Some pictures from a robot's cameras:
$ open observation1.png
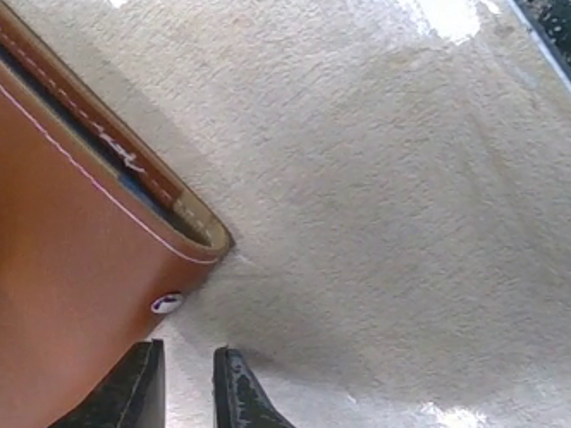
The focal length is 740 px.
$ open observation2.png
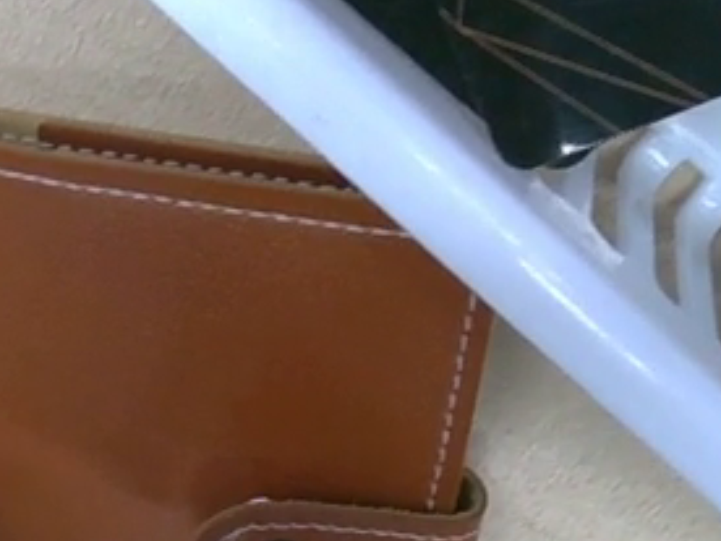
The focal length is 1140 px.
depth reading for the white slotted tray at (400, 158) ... 109 millimeters
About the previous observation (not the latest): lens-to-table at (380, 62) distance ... 125 millimeters
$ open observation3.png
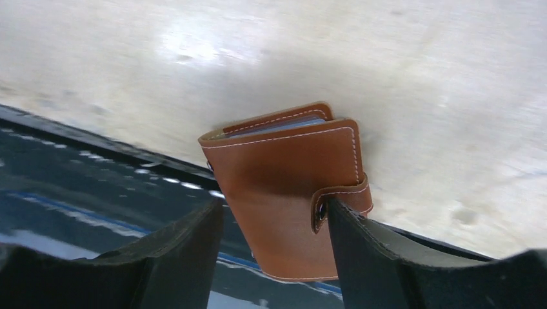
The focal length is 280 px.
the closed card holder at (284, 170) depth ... 140 millimeters
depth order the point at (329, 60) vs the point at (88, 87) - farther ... The point at (88, 87)
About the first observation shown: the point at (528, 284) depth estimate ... 129 millimeters
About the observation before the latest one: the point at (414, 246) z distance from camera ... 144 millimeters
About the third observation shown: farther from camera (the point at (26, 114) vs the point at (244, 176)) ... The point at (26, 114)
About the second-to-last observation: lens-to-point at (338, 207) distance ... 142 millimeters
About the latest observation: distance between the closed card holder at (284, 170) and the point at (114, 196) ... 138 millimeters
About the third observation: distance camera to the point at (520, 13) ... 102 millimeters
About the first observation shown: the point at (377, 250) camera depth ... 136 millimeters
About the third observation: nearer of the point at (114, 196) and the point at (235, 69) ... The point at (235, 69)
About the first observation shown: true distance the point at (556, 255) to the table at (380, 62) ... 43 millimeters
